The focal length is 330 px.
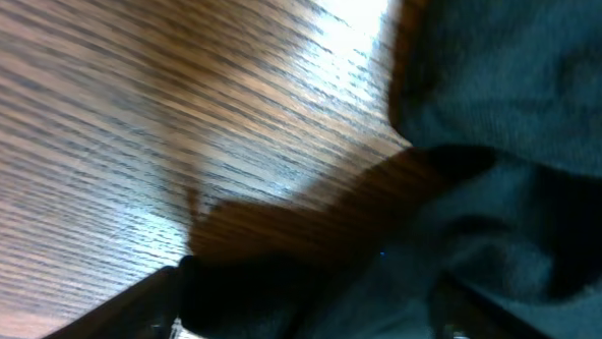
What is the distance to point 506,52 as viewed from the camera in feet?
0.211

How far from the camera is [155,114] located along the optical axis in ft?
0.287

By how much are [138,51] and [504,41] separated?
0.267ft

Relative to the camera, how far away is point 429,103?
0.245 ft

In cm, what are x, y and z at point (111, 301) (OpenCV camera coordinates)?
(-4.0, 2.8, 7.1)

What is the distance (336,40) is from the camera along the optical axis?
0.083 m

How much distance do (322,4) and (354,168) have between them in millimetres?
46

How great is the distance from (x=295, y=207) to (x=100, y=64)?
0.213ft

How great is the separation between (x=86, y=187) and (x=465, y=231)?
10.9 centimetres

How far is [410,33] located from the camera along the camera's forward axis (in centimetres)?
8.3

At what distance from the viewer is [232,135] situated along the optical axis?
0.092 metres

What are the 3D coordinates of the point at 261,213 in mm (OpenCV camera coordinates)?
(-12, 14, 105)

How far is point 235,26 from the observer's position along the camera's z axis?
7.9 cm

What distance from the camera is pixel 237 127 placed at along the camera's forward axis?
0.091 metres

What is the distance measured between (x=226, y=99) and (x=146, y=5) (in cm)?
2.7

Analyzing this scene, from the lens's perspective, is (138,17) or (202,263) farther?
(202,263)

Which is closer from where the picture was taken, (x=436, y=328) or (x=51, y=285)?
(x=436, y=328)

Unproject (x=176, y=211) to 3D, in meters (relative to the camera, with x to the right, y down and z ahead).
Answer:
(-0.038, 0.013, 0.102)

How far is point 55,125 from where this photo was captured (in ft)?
0.284

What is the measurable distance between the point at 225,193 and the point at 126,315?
0.041 metres
